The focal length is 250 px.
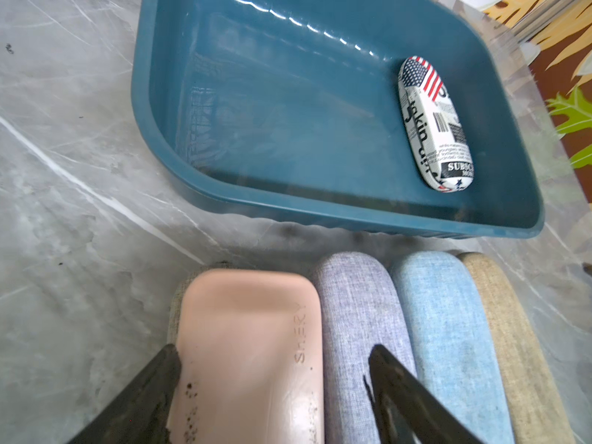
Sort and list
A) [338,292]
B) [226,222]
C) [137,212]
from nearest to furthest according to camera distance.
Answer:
1. [338,292]
2. [137,212]
3. [226,222]

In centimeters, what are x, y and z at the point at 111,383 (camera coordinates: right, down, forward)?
(-10.4, 8.5, 13.1)

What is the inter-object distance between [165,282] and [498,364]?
8.47 inches

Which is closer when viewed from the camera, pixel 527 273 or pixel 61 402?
pixel 61 402

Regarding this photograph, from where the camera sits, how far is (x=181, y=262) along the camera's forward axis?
16.4 centimetres

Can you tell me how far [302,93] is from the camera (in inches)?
9.83

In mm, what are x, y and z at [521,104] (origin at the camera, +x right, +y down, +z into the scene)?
(424, -209, 511)

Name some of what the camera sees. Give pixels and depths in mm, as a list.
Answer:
- pink case (247, 338): 106 mm
- lavender case (358, 319): 136 mm

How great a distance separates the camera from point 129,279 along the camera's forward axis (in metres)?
0.147

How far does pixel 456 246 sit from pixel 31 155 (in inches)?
15.23

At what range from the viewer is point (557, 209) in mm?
448

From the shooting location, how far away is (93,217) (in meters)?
0.147

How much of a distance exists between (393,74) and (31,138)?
0.363 metres

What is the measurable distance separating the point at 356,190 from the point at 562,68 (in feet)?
2.246

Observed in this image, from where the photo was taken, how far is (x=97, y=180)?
15.3 cm

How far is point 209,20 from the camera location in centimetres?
21.9

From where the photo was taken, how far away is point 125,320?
0.463ft

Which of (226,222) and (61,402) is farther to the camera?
(226,222)
